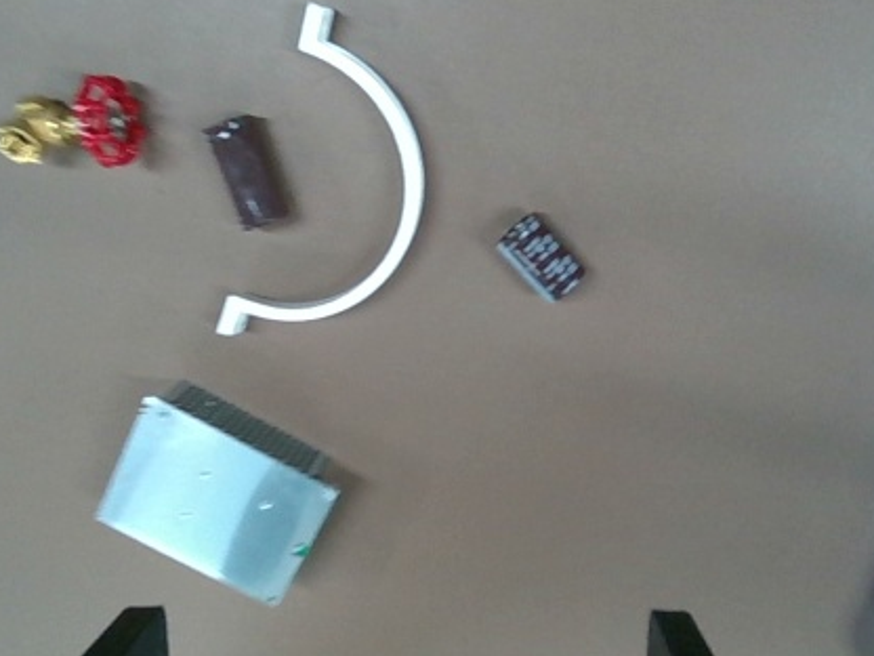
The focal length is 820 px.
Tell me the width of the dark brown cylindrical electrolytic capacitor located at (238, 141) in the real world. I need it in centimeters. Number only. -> 2.9
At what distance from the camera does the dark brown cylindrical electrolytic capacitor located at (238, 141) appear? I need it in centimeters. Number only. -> 46.0
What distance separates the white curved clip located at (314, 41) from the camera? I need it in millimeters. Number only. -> 449
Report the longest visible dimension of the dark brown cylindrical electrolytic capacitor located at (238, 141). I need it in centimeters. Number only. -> 6.4
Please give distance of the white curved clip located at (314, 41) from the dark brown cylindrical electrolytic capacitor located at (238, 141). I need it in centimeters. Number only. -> 7.0
